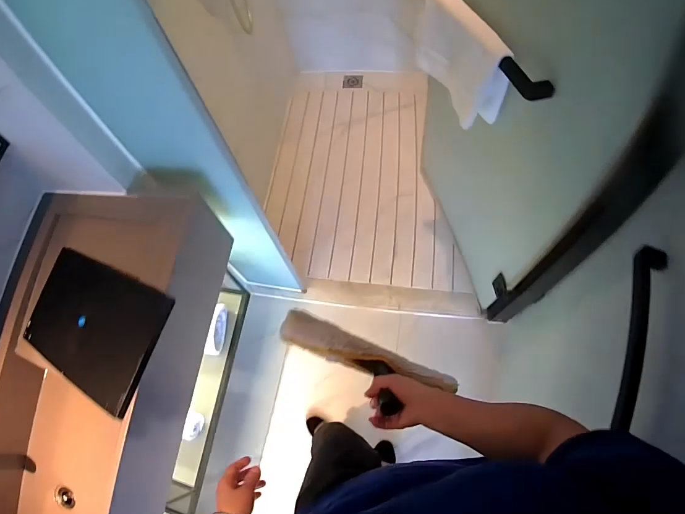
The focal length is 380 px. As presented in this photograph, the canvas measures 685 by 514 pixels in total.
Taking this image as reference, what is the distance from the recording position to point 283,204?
1587mm

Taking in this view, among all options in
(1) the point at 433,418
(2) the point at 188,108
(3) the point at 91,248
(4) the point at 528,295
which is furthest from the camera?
(4) the point at 528,295

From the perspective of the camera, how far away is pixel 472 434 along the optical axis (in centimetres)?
42.2

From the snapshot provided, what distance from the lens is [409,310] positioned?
136.5 cm

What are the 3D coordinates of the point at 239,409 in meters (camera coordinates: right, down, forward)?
(-0.348, 0.558, 1.267)

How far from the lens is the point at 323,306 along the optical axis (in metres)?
1.414

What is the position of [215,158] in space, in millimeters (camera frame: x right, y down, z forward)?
(-235, -184, 666)

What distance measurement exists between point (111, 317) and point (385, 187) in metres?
1.226

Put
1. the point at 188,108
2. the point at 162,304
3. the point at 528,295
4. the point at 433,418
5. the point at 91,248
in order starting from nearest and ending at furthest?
1. the point at 433,418
2. the point at 188,108
3. the point at 162,304
4. the point at 91,248
5. the point at 528,295

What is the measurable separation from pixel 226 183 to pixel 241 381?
2.742ft

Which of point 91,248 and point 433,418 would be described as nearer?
point 433,418

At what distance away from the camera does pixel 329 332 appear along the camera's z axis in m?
0.632

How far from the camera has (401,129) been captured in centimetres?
168.7

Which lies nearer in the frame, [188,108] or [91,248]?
[188,108]

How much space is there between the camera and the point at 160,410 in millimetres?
591

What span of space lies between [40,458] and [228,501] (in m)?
0.577

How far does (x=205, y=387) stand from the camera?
3.313 feet

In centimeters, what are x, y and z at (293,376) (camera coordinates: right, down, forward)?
(-15.9, 42.4, 129.2)

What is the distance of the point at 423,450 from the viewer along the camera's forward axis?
3.777 feet

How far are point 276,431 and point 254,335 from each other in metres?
0.365

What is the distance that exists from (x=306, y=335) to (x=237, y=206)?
357 millimetres

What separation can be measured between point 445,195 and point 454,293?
39.4 cm
